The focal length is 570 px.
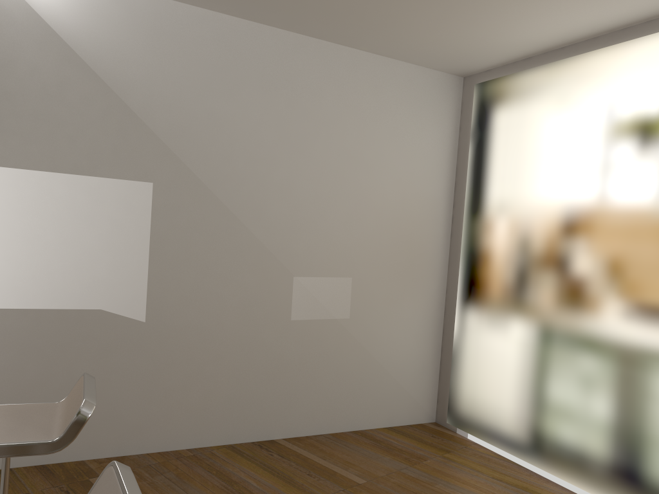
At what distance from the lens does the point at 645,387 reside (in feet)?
10.0

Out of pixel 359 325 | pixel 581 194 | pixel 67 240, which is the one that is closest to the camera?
pixel 67 240

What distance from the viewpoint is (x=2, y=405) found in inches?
77.4

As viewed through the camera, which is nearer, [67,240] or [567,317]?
[67,240]

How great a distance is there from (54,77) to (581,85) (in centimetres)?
310

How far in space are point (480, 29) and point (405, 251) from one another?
164 cm

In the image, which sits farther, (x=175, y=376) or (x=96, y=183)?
(x=175, y=376)

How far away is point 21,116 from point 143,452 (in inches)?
81.4

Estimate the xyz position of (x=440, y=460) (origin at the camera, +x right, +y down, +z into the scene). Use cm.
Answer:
(73, 141, 376)

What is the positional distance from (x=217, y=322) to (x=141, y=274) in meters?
0.58

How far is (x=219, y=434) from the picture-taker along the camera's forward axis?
3.71 metres

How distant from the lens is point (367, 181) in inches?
163

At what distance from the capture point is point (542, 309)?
3683mm

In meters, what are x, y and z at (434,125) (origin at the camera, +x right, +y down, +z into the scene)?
(0.81, -0.94, 4.41)

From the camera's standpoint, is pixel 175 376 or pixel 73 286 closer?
pixel 73 286

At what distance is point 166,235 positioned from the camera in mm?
3479

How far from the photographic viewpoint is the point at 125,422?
11.2 feet

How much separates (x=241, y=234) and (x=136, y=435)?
1.38 meters

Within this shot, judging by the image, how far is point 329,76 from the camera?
3.95 metres

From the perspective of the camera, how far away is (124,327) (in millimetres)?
3391

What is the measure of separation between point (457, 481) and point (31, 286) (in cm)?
271

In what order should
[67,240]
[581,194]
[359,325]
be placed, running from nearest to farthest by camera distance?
[67,240] → [581,194] → [359,325]

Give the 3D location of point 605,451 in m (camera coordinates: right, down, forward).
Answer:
(1.57, 1.16, 3.23)
